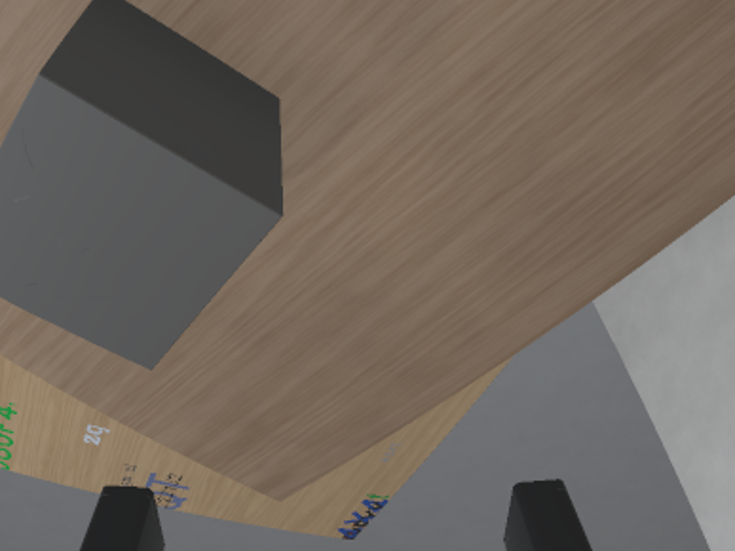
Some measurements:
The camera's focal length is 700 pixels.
camera-to-surface at 401,304 minus camera-to-block at 126,185 (millimetres)? Leave out the unit.
=> 115
Kindly provide the distance between the surface at 625,441 and the block at 126,185. (Unit: millimetres) Leave out the unit.
=> 1597
How far does the surface at 329,542 sit from the surface at 302,97 (millimetres)? Leave out the unit.
=> 1628
Work out whether the surface at 625,441 or the surface at 314,318 is the more distant one.
=> surface at 625,441
